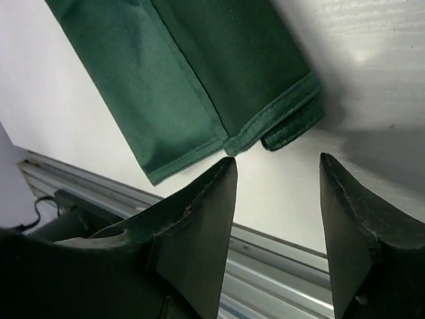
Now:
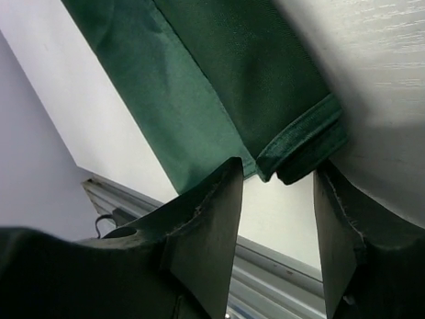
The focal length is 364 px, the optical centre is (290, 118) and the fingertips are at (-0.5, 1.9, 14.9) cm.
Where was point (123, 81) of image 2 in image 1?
[88, 52]
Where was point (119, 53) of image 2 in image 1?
[87, 24]
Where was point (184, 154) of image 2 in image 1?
[151, 129]
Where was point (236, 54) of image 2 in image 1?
[219, 32]
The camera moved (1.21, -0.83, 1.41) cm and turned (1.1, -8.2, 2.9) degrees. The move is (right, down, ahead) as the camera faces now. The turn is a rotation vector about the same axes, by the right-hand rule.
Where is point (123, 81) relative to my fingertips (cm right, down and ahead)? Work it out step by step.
Match in image 1: (88, 52)
Lens distortion: small
Without the rotation = (88, 52) rotated by (-1.1, 8.2, -2.9) degrees = (149, 72)
Shift in x = 149 - 123 = 26 px
Pixels from centre = 149 - 290 = -141 px
Depth = (focal length * move right - pixels from centre * move ahead) / shift = (364 * 1.21 - (-141) * 1.41) / 26 = (440.44 - (-198.81)) / 26 = 639.25 / 26 = 24.6 cm
Right of the camera = (x - centre x) * depth / focal length = (123 - 290) * 24.6 / 364 = -11.3 cm
Down from the camera = (y - centre y) * depth / focal length = (81 - 118) * 24.6 / 364 = -2.5 cm
From the fingertips = (right, down, depth) - fingertips = (-11.3, -2.5, 24.6) - (-0.5, 1.9, 14.9) = (-10.8, -4.4, 9.7) cm
Is that point where the fingertips would close? no
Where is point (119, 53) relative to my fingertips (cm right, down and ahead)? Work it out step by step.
Match in image 1: (87, 24)
Lens distortion: small
Without the rotation = (87, 24) rotated by (-1.1, 8.2, -2.9) degrees = (147, 46)
Shift in x = 147 - 119 = 28 px
Pixels from centre = 147 - 290 = -143 px
Depth = (focal length * move right - pixels from centre * move ahead) / shift = (364 * 1.21 - (-143) * 1.41) / 28 = (440.44 - (-201.63)) / 28 = 642.07 / 28 = 22.9 cm
Right of the camera = (x - centre x) * depth / focal length = (119 - 290) * 22.9 / 364 = -10.8 cm
Down from the camera = (y - centre y) * depth / focal length = (53 - 118) * 22.9 / 364 = -4.1 cm
From the fingertips = (right, down, depth) - fingertips = (-10.8, -4.1, 22.9) - (-0.5, 1.9, 14.9) = (-10.3, -6.0, 8.0) cm
Is that point where the fingertips would close? no
